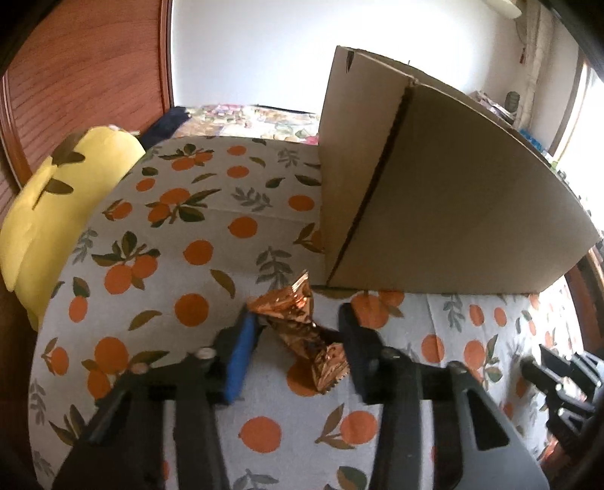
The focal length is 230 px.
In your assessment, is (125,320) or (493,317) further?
(493,317)

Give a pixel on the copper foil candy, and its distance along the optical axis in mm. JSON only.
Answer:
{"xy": [302, 332], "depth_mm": 102}

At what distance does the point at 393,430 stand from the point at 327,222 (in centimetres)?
13.1

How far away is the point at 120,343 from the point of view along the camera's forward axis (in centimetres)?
9.6

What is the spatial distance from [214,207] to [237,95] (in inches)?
72.13

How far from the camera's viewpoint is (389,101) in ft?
0.198

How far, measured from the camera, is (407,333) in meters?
0.129

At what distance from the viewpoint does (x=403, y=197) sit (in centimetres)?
7.9

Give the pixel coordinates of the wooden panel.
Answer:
(87, 75)

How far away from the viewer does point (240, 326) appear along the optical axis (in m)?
0.092

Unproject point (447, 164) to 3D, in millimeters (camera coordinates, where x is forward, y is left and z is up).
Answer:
(64, -50, 29)

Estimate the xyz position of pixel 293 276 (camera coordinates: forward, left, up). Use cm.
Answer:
(14.4, 0.4, -1.6)

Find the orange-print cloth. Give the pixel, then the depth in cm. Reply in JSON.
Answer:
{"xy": [189, 264], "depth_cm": 13.7}

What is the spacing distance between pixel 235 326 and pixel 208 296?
45 millimetres

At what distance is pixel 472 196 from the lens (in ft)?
0.240

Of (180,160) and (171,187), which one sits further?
(180,160)

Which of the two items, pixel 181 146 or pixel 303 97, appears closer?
pixel 181 146

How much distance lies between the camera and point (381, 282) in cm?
13.4

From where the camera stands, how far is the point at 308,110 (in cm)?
160.7

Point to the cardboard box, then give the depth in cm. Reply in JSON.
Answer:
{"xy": [446, 211], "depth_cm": 8.2}

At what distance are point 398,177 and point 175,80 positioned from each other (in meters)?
2.113
